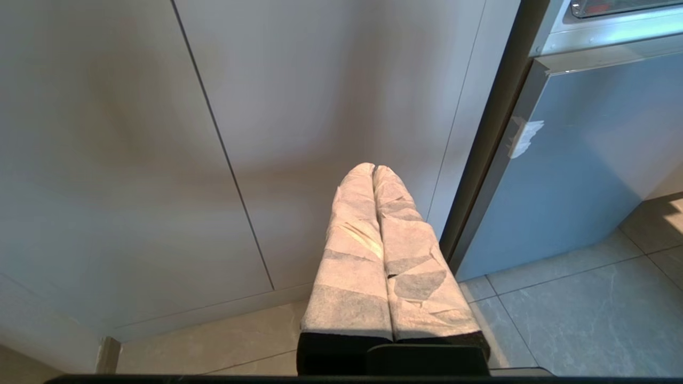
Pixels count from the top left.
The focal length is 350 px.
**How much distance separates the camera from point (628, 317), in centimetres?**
112.2 cm

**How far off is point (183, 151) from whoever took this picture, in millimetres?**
606 mm

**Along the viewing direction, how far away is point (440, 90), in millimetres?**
659 mm

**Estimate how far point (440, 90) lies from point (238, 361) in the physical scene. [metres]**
0.930 m

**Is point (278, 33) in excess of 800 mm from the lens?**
No

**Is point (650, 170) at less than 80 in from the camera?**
Yes

